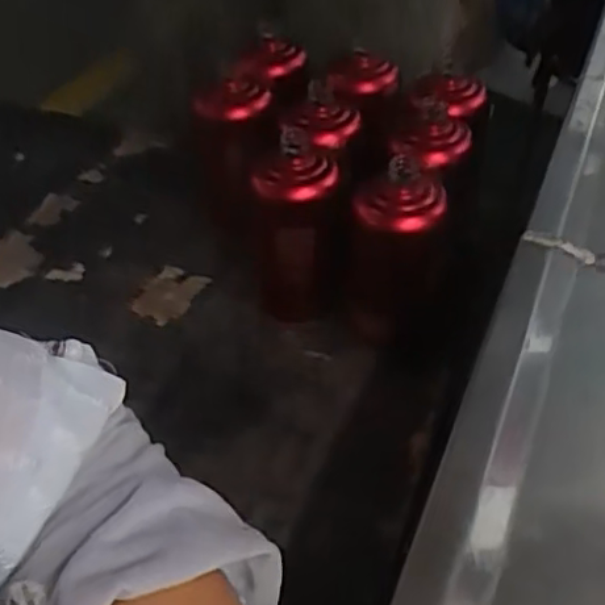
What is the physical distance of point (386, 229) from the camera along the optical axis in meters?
0.651

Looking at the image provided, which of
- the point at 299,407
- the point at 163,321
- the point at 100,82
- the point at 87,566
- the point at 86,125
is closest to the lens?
the point at 87,566

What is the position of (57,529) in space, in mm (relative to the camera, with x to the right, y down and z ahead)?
(-100, 92, 321)

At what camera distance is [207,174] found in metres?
0.859

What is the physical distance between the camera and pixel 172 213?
0.907 m

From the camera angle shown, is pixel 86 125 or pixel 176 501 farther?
pixel 86 125

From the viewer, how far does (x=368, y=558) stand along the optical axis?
1.889 ft

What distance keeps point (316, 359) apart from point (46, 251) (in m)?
0.334

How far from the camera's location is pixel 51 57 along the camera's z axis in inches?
51.04

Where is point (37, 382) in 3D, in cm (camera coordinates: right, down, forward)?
(-11.1, 3.3, 33.1)

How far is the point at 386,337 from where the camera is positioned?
2.376 feet

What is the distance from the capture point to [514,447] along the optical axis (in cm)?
45.7

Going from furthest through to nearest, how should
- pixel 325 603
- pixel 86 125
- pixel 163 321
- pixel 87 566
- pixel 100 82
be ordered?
pixel 100 82, pixel 86 125, pixel 163 321, pixel 325 603, pixel 87 566

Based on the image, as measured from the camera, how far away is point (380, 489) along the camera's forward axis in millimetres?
628

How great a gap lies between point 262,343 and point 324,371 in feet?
0.216

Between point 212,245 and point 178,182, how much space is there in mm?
118

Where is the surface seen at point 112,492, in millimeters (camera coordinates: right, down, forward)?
(-79, 79, 327)

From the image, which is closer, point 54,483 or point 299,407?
point 54,483

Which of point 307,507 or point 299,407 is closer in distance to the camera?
point 307,507

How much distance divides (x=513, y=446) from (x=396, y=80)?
0.494 metres

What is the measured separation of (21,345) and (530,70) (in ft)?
4.196

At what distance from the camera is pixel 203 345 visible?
0.764m

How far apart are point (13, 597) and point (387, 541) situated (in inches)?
12.87
